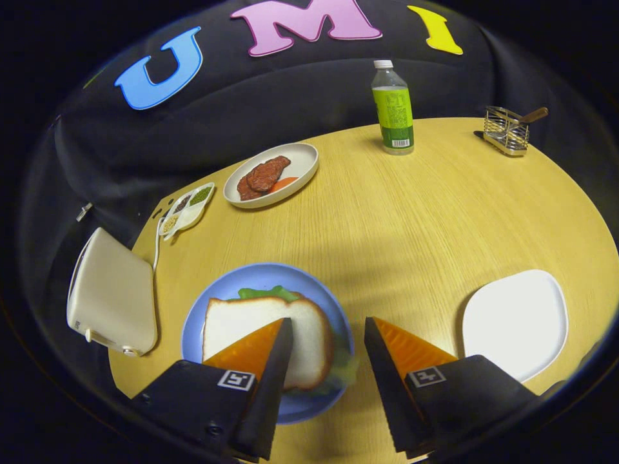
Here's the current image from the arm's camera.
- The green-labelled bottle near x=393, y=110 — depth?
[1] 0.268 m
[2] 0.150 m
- [1]
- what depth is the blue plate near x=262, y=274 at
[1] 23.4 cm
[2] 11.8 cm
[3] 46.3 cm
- [1]
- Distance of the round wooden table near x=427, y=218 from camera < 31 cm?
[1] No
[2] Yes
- [2]
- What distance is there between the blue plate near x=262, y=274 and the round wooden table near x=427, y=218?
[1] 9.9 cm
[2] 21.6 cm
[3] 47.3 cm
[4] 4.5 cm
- [2]
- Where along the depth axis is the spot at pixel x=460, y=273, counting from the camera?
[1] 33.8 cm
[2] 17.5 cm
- [2]
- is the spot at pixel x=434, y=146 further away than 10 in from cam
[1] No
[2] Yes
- [2]
